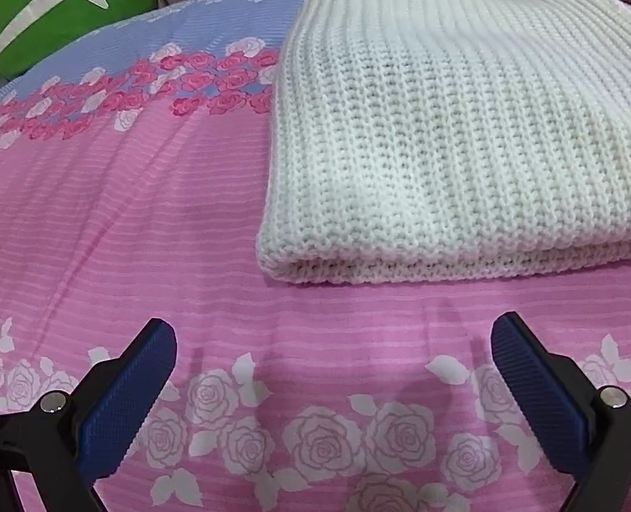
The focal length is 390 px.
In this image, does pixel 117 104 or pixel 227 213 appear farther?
pixel 117 104

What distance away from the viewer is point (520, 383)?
0.094 meters

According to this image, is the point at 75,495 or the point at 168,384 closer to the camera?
the point at 75,495

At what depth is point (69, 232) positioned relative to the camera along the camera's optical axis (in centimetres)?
20.2

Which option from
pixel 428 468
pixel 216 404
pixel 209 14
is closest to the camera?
pixel 428 468

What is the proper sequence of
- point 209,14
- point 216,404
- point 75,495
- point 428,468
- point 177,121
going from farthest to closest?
point 209,14 → point 177,121 → point 216,404 → point 428,468 → point 75,495

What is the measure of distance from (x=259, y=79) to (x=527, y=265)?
238 millimetres

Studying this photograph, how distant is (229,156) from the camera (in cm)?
22.5

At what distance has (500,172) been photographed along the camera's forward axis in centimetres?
13.1

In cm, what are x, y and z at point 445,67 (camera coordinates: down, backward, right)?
(-7.5, -13.7, 5.3)

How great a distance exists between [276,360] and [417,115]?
0.109 meters

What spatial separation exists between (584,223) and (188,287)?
0.555ft

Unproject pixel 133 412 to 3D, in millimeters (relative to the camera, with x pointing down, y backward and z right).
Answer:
(41, -86, -46)

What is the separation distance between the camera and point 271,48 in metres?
0.311

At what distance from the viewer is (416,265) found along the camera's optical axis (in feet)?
0.494

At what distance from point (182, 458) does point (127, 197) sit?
154 mm

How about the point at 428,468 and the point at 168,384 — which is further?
the point at 168,384

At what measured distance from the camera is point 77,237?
199 mm

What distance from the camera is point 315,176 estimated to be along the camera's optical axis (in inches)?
5.66

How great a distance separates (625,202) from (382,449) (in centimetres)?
12.8

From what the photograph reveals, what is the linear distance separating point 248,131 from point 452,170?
146 millimetres

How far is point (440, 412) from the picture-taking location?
0.124 metres

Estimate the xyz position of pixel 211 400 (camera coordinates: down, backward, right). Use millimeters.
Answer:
(57, -140, -40)
